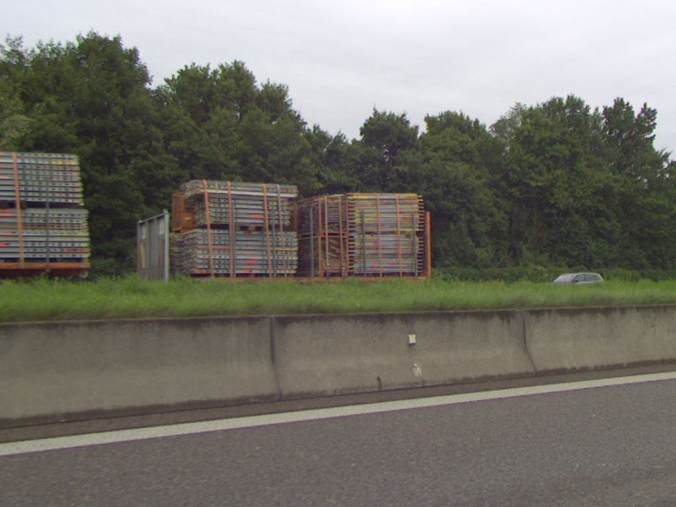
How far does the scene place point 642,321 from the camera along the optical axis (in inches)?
392

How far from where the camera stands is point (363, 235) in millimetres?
17602

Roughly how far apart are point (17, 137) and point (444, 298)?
28547 mm

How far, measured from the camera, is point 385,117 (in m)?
50.3

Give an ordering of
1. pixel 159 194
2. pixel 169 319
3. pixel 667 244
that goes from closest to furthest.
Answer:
pixel 169 319
pixel 159 194
pixel 667 244

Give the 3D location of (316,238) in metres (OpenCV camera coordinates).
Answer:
(-0.53, -0.36, 16.95)

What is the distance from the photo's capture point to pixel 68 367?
599 cm

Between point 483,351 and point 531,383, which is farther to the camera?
point 483,351

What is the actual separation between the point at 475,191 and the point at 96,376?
43.7 metres

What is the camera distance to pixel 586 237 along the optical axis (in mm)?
53091

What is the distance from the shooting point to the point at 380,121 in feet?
164

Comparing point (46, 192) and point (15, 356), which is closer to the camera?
point (15, 356)

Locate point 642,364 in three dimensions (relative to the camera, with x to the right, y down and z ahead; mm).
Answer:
(4187, 1473, 9346)

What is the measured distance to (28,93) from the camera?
35.2 m

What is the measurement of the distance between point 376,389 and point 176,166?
107ft

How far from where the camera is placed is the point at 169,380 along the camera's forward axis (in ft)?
20.8

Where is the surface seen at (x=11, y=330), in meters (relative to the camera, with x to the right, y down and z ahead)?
(-2.79, 0.63, 5.86)

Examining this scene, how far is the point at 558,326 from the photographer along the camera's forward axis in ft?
29.9

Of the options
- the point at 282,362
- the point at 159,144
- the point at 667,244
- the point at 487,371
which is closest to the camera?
the point at 282,362

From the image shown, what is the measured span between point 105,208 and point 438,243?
8.78 metres

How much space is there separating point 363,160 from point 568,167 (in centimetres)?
1613

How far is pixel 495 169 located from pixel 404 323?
161 feet

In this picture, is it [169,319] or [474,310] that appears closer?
[169,319]
